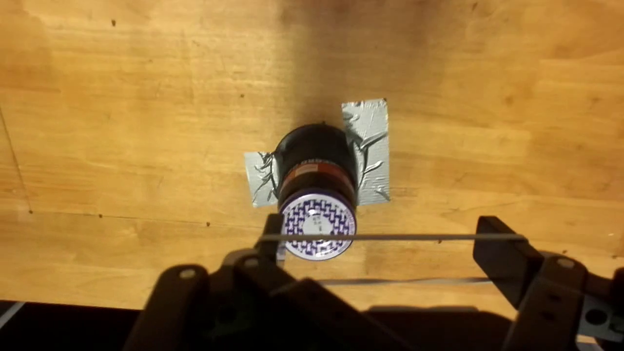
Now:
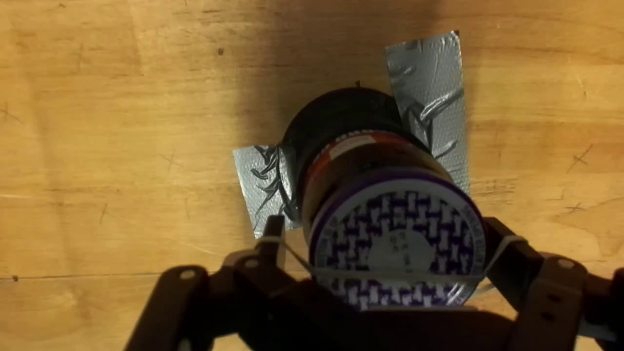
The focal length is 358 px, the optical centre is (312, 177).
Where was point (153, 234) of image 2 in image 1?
[189, 198]
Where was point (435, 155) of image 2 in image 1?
[368, 169]
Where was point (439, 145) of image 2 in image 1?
[372, 163]
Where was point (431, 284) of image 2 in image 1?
[330, 240]
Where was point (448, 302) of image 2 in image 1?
[337, 249]
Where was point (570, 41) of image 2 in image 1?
[453, 111]
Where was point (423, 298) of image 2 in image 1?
[326, 246]
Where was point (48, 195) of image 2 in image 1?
[127, 168]
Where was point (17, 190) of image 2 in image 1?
[109, 163]
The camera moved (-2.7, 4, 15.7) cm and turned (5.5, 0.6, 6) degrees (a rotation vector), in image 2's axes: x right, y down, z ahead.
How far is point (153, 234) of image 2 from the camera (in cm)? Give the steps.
In image 1: (189, 198)
Lens distortion: small
Corrected for the turn = (189, 198) rotated by (-5.5, -0.6, -6) degrees = (188, 246)
Parallax in x = 188 - 153 = 35 px
Pixels from centre = 188 - 312 = -124 px
Depth = (focal length · move right - pixels from centre · move ahead) / parallax = (358 · (-2.7) - (-124) · 15.7) / 35 = (-966.6 - (-1946.8)) / 35 = 980.2 / 35 = 28.0 cm
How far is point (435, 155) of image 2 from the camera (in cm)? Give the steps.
In image 1: (368, 169)
Lens distortion: small
Corrected for the turn = (368, 169) rotated by (-5.5, -0.6, -6) degrees = (365, 198)
Parallax in x = 365 - 435 = -70 px
Pixels from centre = 365 - 312 = 53 px
Depth = (focal length · move right - pixels from centre · move ahead) / parallax = (358 · (-2.7) - 53 · 15.7) / (-70) = (-966.6 - 832.1) / (-70) = -1798.7 / (-70) = 25.7 cm
